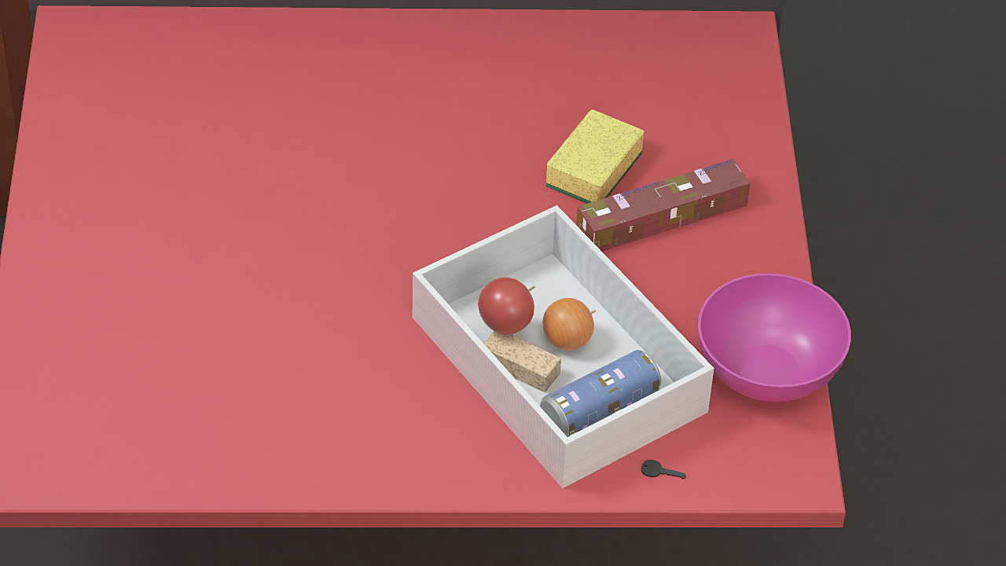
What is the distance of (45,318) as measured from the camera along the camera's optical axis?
118.94 inches

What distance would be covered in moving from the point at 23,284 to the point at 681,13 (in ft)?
3.065

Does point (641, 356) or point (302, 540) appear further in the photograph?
point (302, 540)

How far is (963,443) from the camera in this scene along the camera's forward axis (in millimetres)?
3769

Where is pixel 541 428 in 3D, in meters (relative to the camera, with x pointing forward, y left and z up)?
(2.856, -0.042, -0.158)

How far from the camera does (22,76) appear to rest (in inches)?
155.51

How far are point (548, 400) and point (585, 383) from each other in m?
0.047

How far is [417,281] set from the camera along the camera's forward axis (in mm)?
2982

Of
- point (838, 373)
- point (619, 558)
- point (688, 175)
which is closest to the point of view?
point (688, 175)

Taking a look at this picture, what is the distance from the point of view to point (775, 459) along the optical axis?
2.911 metres

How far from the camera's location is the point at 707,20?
341.1cm

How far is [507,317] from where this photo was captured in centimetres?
294.4

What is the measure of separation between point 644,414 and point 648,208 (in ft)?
1.093

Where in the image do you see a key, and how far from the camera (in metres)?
(657,470), 2.891 metres

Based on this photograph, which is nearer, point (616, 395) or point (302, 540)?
point (616, 395)

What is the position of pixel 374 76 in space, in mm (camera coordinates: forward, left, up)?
(3318, 162, 260)

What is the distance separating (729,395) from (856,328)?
0.980 metres

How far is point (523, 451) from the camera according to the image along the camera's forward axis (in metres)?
2.908
